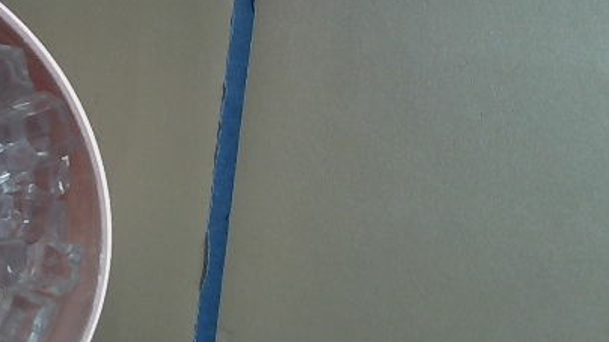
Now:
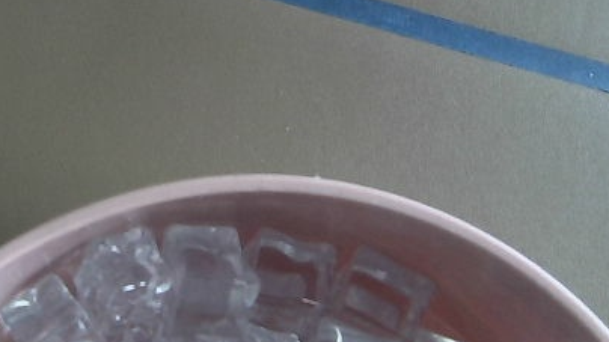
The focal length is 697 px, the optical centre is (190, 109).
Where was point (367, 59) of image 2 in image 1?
out of view
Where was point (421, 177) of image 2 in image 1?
out of view
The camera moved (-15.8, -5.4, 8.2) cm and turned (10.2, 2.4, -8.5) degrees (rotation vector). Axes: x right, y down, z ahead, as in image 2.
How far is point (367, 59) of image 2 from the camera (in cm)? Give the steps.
Same point in image 1: out of view, so can't triangulate
Estimated depth ≈ 24.7 cm
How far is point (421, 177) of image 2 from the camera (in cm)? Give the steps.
Same point in image 1: out of view, so can't triangulate
Estimated depth ≈ 24.5 cm
